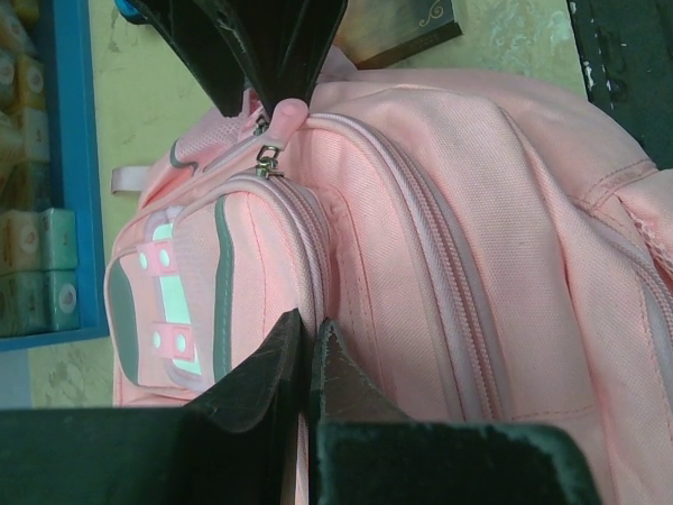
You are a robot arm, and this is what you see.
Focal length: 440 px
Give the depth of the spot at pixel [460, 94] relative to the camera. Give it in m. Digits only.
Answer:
0.168
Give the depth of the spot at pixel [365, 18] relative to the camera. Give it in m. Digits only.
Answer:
0.317
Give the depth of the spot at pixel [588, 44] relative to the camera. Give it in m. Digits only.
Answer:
0.260
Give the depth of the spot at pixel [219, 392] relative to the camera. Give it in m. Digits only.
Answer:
0.082
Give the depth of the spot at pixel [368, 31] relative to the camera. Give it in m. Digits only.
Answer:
0.316
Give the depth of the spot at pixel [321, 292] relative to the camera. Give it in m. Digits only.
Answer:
0.144
